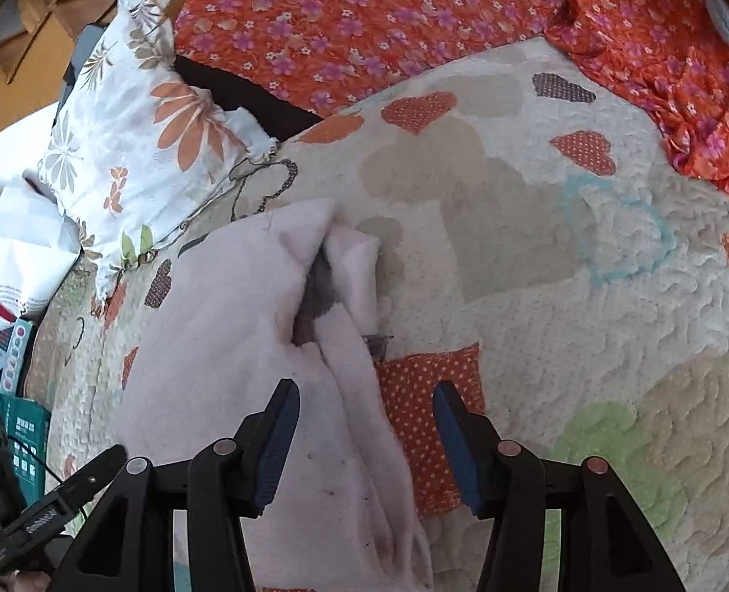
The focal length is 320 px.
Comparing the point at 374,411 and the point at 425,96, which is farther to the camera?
the point at 425,96

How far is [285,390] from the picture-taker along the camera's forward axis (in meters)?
0.11

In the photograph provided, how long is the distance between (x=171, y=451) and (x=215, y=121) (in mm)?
409

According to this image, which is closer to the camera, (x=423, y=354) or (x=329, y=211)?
(x=423, y=354)

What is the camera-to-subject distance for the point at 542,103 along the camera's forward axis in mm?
231

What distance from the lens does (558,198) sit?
185 millimetres

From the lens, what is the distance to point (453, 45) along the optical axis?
33.7 centimetres

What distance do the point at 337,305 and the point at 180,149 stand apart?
0.35 metres

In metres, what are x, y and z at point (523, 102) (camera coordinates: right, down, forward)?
(0.158, -0.194, 0.240)

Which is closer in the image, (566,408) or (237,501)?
(237,501)

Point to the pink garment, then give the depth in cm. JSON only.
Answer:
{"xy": [228, 341], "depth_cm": 16.0}

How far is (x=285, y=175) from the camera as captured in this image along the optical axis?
1.093 feet

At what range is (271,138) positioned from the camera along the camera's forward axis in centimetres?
39.7

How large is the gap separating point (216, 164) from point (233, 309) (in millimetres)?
302

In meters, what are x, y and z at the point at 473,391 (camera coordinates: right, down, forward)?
(0.057, 0.050, 0.152)

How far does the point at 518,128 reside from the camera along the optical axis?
22.7cm

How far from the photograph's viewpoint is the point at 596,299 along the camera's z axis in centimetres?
14.5

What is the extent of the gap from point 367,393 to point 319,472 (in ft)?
0.14
